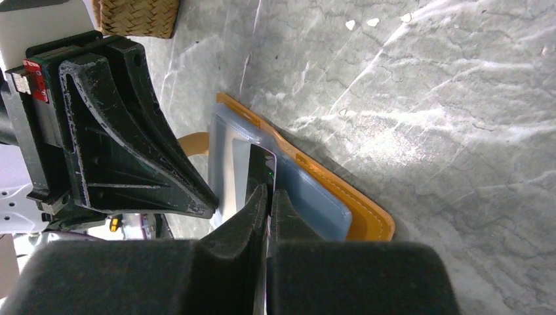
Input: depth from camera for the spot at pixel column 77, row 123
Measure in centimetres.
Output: approximately 15 cm
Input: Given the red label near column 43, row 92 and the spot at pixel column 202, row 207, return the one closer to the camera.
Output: the red label near column 43, row 92
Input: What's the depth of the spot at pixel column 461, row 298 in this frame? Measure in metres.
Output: approximately 0.10 m
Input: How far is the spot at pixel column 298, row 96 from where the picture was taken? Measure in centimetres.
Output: approximately 15 cm
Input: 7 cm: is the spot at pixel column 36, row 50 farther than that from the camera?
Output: yes
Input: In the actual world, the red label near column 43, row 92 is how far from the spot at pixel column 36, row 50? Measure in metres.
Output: approximately 0.02 m
